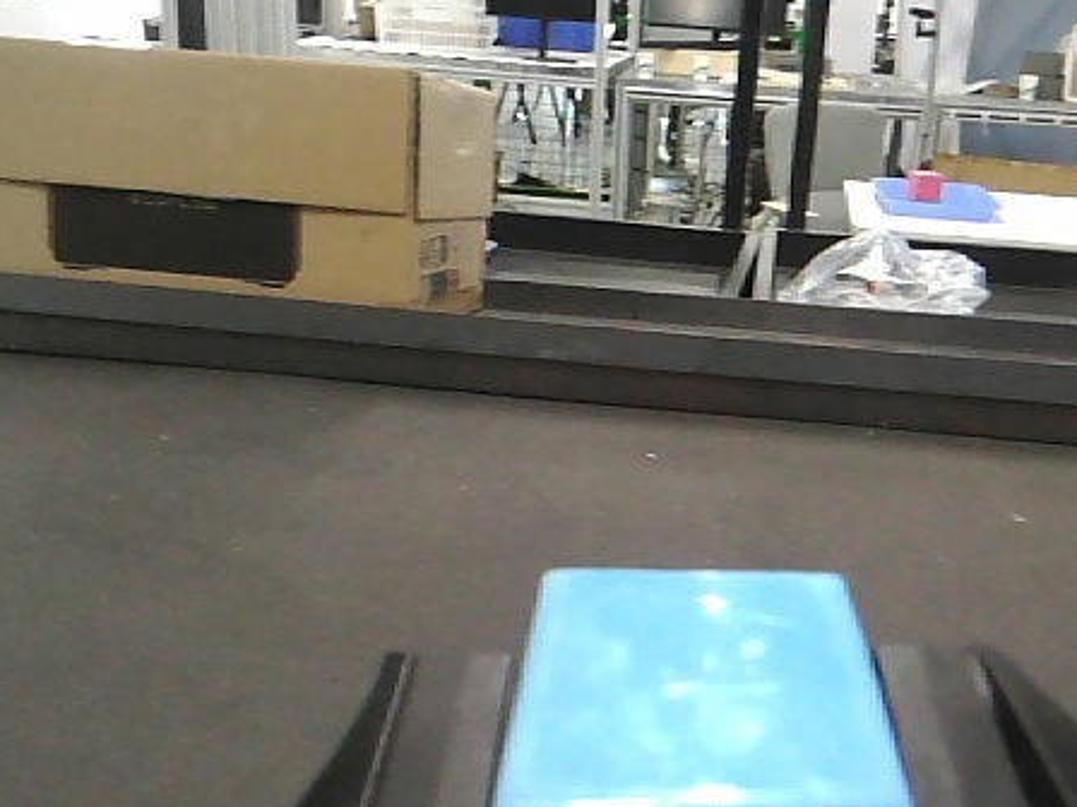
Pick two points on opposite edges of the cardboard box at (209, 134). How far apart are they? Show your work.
Real size ≈ 12.6 cm
Edge pixels: (204, 195), (217, 54)
Size in pixels = √((217 - 204)² + (195 - 54)²) = 142 px
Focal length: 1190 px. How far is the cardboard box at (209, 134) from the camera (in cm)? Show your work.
Depth = focal length × real size / size in pixels = 1190 × 12.6 / 142 = 105.6 cm
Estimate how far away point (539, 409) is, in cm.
107.5
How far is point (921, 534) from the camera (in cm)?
88.1
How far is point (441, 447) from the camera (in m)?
0.977
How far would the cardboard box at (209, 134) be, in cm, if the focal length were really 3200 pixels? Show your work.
Depth = focal length × real size / size in pixels = 3200 × 12.6 / 142 = 283.9 cm
